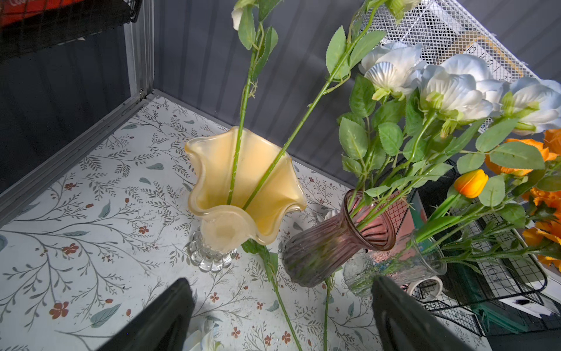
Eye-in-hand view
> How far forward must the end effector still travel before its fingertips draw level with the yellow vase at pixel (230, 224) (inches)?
4.0in along the approach axis.
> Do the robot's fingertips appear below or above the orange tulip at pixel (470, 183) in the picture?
In the picture, the robot's fingertips are below the orange tulip at pixel (470, 183).
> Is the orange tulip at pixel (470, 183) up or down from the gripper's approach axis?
Go down.
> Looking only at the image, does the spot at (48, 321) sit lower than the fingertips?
Yes.
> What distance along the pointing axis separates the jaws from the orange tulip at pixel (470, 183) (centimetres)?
About 21.4cm.
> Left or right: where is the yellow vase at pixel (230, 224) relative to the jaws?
Hmm, left.
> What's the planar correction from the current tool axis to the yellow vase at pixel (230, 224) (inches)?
Move 2.1in to the left and 2.0in down.
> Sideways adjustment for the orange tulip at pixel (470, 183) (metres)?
Estimate: 0.306m to the right.
